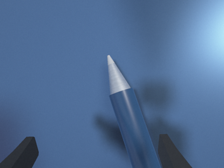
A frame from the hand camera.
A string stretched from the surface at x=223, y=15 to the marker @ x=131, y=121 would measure 9 cm.
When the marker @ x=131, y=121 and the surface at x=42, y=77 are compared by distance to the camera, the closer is the marker @ x=131, y=121.
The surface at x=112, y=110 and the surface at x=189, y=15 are 9 cm apart.
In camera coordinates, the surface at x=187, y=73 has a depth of 11 cm.
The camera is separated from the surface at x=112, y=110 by 12 cm.
